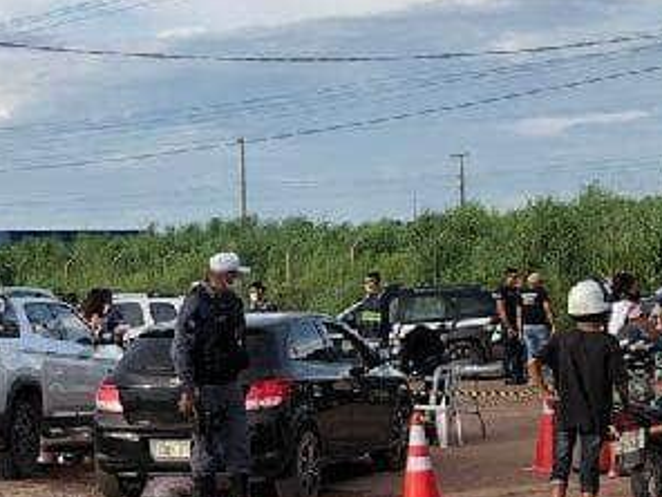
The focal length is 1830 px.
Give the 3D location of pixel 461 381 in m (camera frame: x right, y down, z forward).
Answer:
(2.04, 2.10, 28.93)

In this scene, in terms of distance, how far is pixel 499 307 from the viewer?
29.4 meters

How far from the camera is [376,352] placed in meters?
17.0

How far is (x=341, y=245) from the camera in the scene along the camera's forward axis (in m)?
51.6

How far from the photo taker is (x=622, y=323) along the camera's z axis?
18434 millimetres

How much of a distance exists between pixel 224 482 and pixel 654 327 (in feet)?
14.8

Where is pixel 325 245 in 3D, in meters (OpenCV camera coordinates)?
(-0.18, -0.08, 52.49)

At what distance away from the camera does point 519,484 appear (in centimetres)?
1611

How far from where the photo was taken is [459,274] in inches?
1805

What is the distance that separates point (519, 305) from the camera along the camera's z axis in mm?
29173

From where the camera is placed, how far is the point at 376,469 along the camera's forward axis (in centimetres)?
1754

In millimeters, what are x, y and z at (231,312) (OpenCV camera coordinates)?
(-696, 446, 12765)

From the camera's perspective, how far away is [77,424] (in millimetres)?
17864
